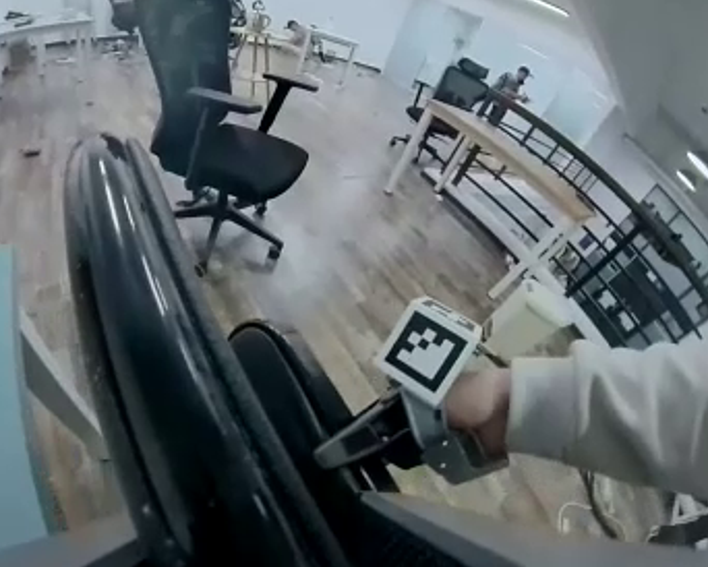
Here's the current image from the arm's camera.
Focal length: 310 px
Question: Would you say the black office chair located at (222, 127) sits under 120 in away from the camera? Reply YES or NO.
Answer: YES

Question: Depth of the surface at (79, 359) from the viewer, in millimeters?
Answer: 804

